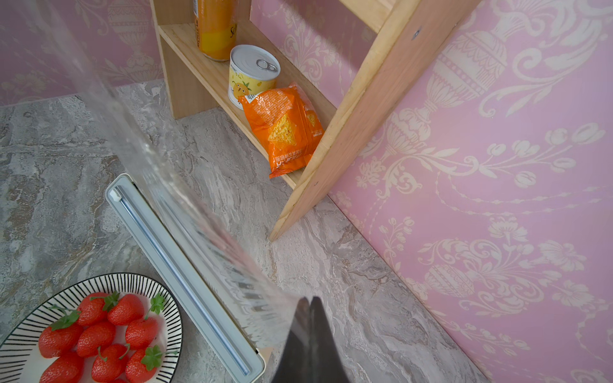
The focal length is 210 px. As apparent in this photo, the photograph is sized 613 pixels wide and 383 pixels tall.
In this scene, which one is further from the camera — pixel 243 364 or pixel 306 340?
pixel 243 364

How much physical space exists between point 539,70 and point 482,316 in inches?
17.25

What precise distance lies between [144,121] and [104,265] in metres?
0.317

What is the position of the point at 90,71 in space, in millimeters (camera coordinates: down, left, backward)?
(-266, 533, -527)

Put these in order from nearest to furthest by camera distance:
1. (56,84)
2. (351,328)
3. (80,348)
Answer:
1. (80,348)
2. (351,328)
3. (56,84)

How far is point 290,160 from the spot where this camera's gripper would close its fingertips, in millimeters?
229

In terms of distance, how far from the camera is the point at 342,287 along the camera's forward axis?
49.0 centimetres

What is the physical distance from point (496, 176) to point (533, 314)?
0.837 feet

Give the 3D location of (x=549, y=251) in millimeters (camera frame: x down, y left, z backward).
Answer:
(90, -370, -326)

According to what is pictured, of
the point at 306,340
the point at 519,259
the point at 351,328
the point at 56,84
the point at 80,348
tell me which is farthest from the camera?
the point at 56,84

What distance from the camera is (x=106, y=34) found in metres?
0.500

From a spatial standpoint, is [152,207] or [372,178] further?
[372,178]

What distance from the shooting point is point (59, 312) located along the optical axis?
0.298 meters

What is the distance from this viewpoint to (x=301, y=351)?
66 mm

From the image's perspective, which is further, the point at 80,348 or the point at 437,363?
the point at 437,363

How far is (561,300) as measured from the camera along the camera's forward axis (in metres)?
0.343

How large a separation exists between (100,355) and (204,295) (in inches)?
5.58

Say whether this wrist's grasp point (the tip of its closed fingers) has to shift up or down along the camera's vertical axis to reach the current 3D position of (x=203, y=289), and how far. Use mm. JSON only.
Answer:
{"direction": "down", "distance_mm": 90}

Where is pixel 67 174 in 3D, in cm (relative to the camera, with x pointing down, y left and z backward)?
(-2.3, 45.6, -40.8)

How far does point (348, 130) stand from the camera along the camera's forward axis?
0.241m

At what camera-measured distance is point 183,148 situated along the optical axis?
1.708 ft

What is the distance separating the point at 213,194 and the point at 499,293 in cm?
60.8

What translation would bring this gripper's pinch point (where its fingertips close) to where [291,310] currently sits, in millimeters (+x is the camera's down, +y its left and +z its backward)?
(172, 31, -323)

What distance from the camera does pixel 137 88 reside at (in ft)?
1.818

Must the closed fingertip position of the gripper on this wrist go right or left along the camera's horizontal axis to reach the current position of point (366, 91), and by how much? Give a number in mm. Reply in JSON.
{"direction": "right", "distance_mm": 51}

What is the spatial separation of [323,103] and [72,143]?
1.703 feet

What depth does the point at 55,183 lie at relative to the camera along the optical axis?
39.3 cm
